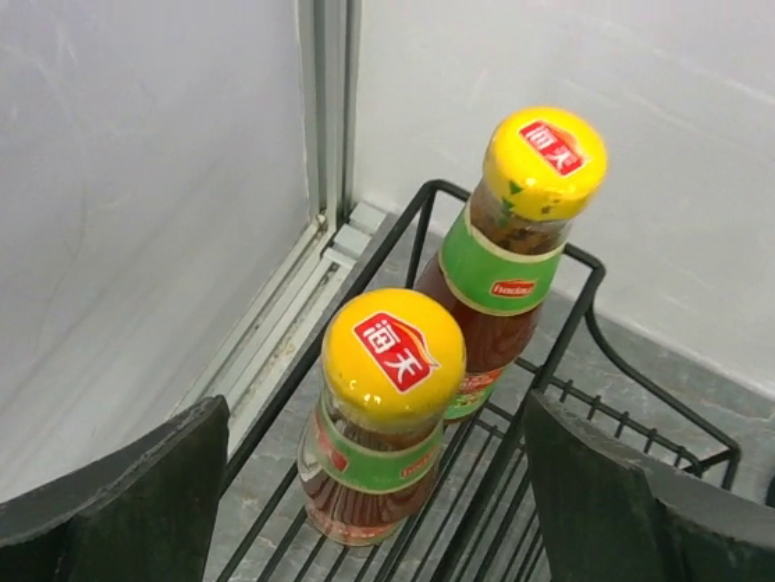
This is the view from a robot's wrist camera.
Input: Camera-wise, the yellow cap at <546, 160> or the jar at <487, 274>, which is closer?
Output: yellow cap
Input: how wide the yellow cap at <546, 160> is? In centimetres, please.
Output: 3.2
